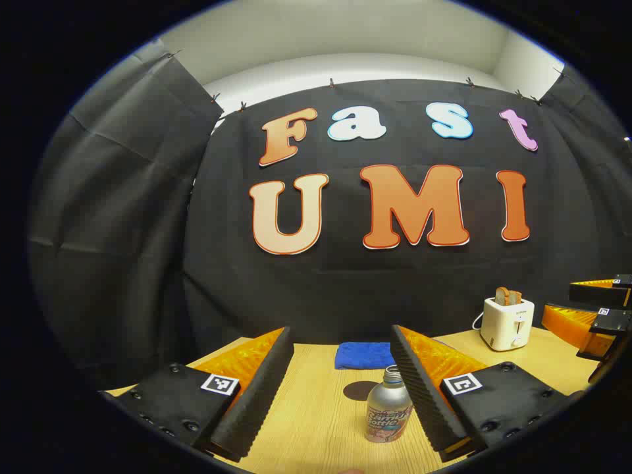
hey which is further back, point (228, 234) or point (388, 353)

point (228, 234)

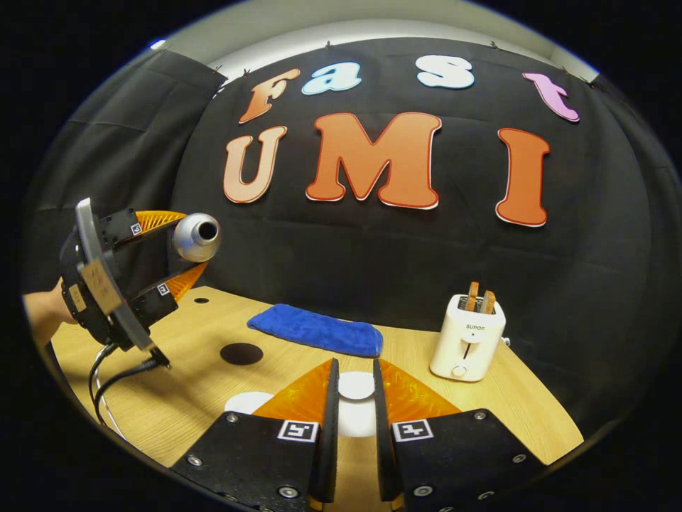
hey which is further back, point (412, 157) or point (344, 228)

point (344, 228)

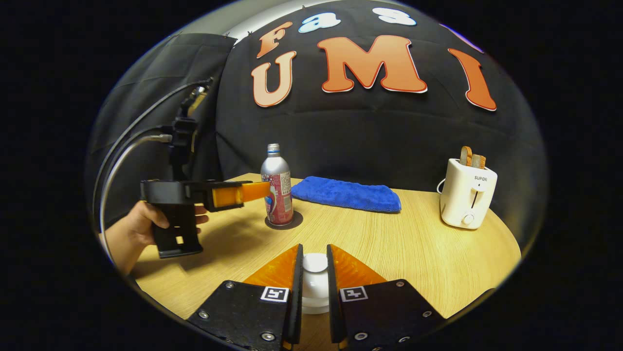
hey which is further back, point (244, 279) or point (353, 226)

point (353, 226)

